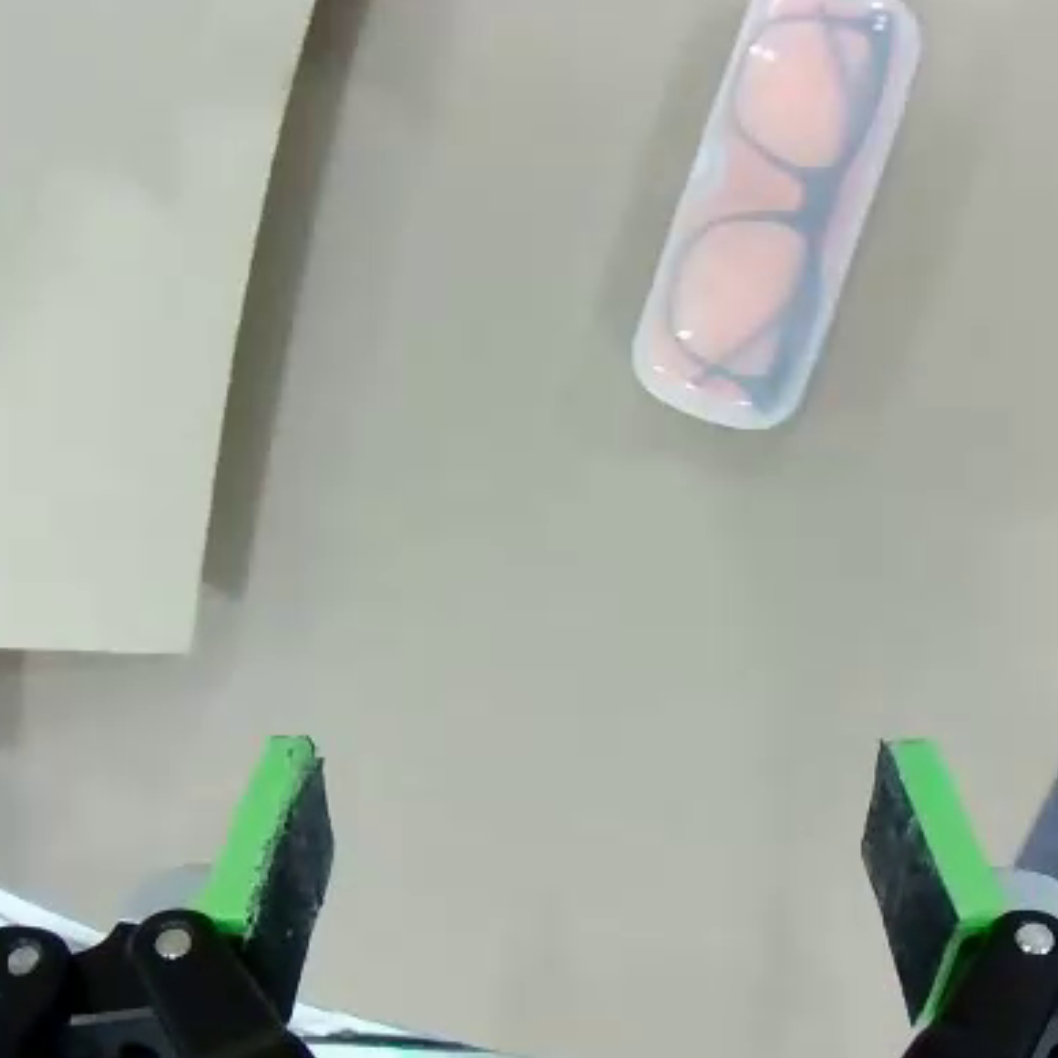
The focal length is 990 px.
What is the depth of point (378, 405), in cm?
35.4
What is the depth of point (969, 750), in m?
0.39
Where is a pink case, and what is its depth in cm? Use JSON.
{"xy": [780, 195], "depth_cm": 33.5}
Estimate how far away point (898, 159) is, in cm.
33.3
